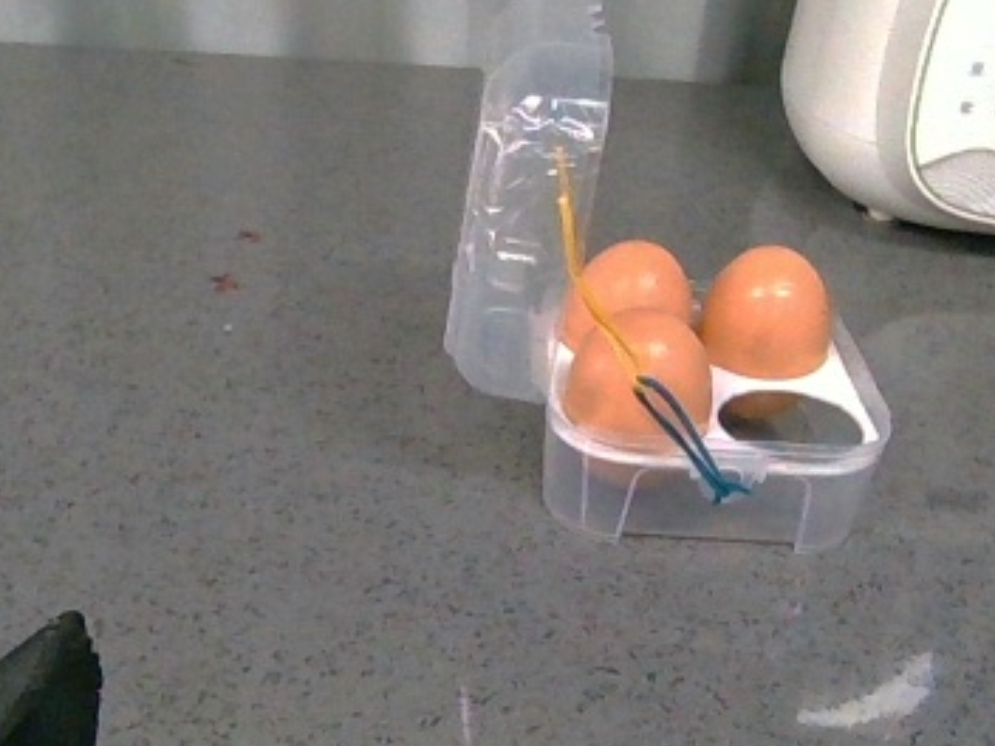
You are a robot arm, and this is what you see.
Compute the distance along the gripper's forward axis from the finger tips to the egg @ (770, 317). Report lengths in cm.
Answer: 23.5 centimetres.
For alignment with the egg @ (770, 317), would you move the gripper left or right?
Answer: Right.
